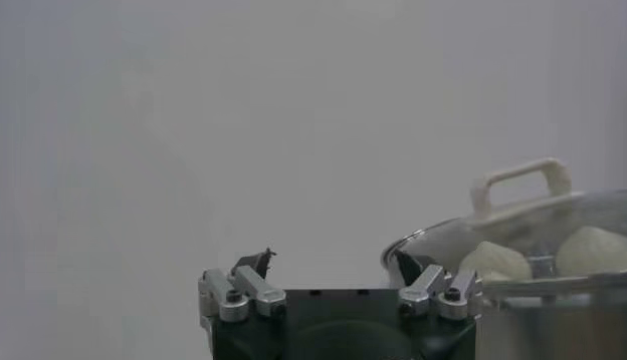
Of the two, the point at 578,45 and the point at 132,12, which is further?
the point at 578,45

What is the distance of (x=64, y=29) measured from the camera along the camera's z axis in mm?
540

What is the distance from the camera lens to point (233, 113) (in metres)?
0.588

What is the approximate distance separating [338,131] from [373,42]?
18.6 cm

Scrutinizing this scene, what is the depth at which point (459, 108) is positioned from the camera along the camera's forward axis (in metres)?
0.661

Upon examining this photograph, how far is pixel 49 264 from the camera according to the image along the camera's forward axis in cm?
54.8

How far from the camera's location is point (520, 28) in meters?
0.693

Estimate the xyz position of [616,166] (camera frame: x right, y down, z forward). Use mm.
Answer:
(673, -29, 721)

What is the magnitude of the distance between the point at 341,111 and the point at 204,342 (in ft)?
1.581

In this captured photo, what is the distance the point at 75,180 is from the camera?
550 millimetres

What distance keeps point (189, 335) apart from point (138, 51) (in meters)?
0.498

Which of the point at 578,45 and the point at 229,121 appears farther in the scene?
the point at 578,45

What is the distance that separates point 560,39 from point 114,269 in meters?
1.006

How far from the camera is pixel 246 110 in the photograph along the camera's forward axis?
0.591m

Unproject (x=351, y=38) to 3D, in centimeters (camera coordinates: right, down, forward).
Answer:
(7.1, -26.6, 62.1)

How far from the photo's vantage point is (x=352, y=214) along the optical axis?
0.620 metres

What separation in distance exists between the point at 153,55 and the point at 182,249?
0.337 metres

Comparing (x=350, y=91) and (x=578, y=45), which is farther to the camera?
(x=578, y=45)

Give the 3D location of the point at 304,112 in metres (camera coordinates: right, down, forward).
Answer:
(-0.016, -0.123, 0.608)

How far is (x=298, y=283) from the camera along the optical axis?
60.4 centimetres

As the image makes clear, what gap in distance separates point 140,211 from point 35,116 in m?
0.223
